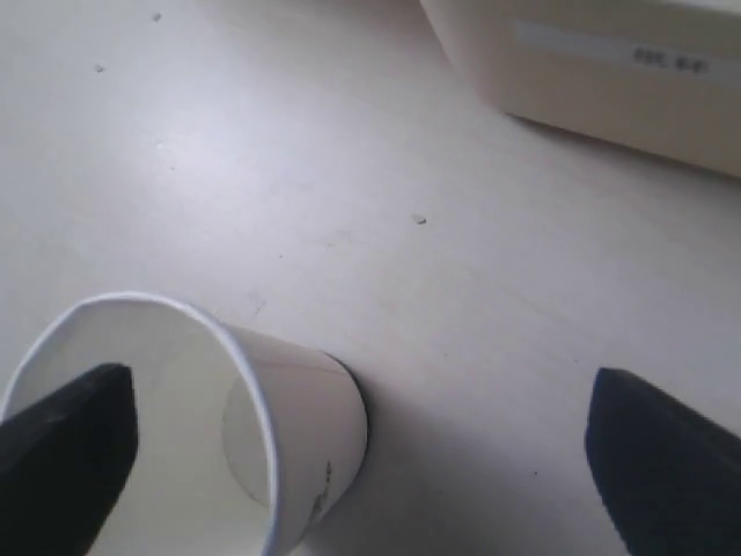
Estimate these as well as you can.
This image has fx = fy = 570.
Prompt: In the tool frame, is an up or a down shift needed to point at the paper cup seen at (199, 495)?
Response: down

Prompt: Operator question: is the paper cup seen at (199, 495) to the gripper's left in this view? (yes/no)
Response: yes

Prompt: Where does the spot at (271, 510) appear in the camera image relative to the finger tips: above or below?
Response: below

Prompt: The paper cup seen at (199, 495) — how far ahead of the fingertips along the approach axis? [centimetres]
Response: 4.3

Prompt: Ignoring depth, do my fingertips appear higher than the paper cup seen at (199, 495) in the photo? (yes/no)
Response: yes

